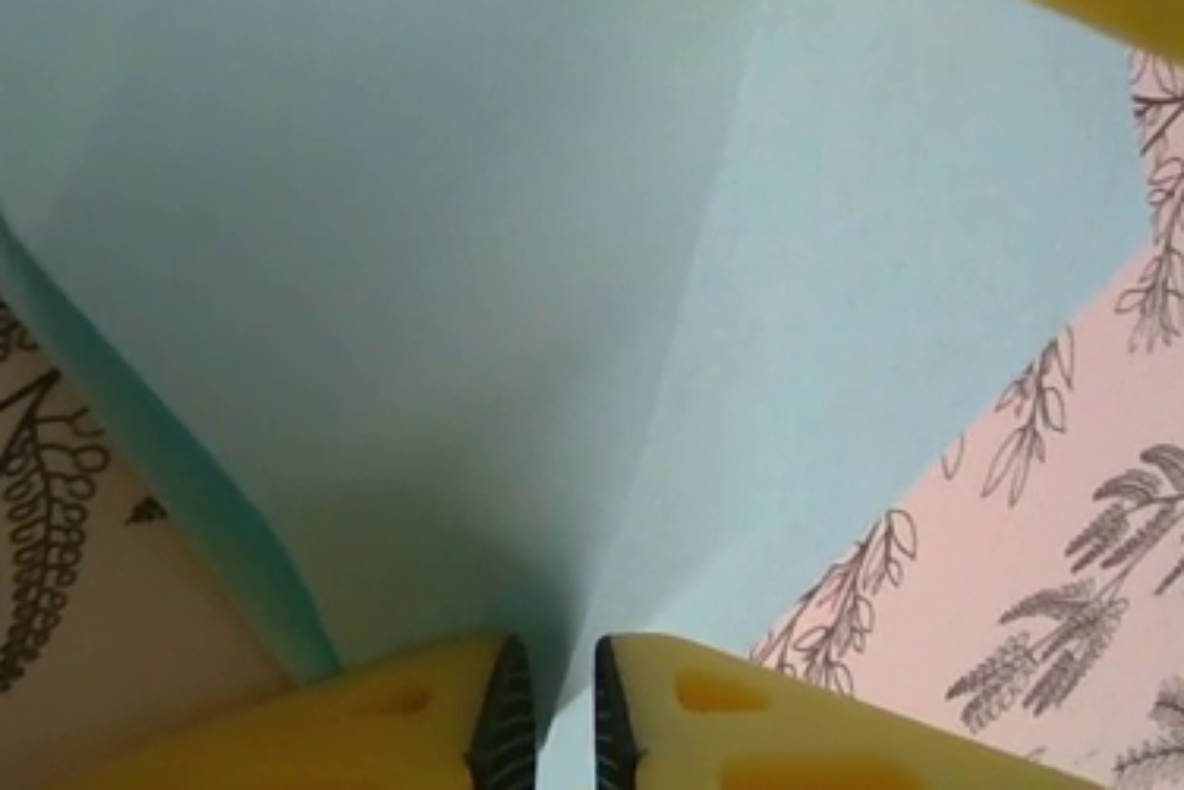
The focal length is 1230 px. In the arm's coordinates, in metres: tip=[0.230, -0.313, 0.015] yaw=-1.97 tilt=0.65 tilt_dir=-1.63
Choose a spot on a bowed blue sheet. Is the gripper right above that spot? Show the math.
Bowed blue sheet: pixel (530, 221)
Spot straight below the gripper: (538, 674)
Gap right in the picture ≈ -0.001 m
Gap up in the picture ≈ 0.036 m
Picture right, in the arm's axes = (cos(yaw), sin(yaw)) = (cos(-1.97), sin(-1.97)) = (-0.389, -0.921)
Picture up, in the arm's axes = (-sin(yaw), cos(yaw)) = (0.921, -0.389)
Move = gap right · picture right + gap up · picture up = -0.001 · (-0.389, -0.921) + 0.036 · (0.921, -0.389) = (0.034, -0.013) m
Target = tip + move = (0.230, -0.313) + (0.034, -0.013) = (0.264, -0.326) m
Length of the move = √(0.034² + (-0.013)²) = 0.036 m
Lined up (within 0.02 m)? 0.036 ≥ 0.02, so no
